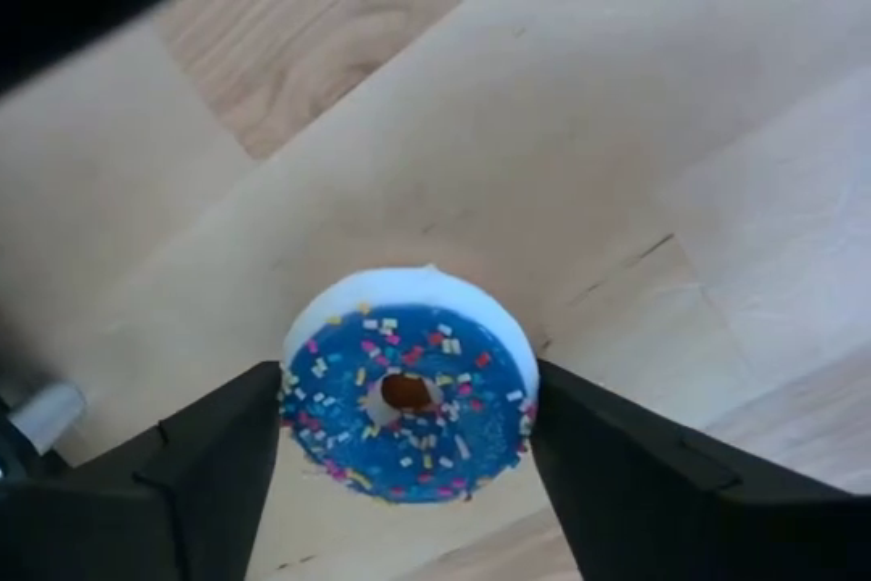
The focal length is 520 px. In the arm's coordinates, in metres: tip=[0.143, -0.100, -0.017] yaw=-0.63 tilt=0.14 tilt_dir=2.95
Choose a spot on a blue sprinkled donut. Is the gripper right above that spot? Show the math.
Blue sprinkled donut: pixel (408, 402)
Where the gripper would land: (408, 388)
Offset right in the picture: about 0.001 m
Offset up in the picture: about 0.001 m
Picture right, in the arm's axes = (cos(yaw), sin(yaw)) = (cos(-0.63), sin(-0.63)) = (0.808, -0.589)
Picture up, in the arm's axes = (-sin(yaw), cos(yaw)) = (0.589, 0.808)
Move = offset right * picture right + offset up * picture up = 0.001 * (0.808, -0.589) + 0.001 * (0.589, 0.808) = (0.001, 0.000) m
Target = tip + move = (0.143, -0.100) + (0.001, 0.000) = (0.144, -0.100) m
Length of the move = sqrt(0.001^2 + 0.000^2) = 0.001 m
Lined up (within 0.02 m)? 0.001 < 0.02, so yes
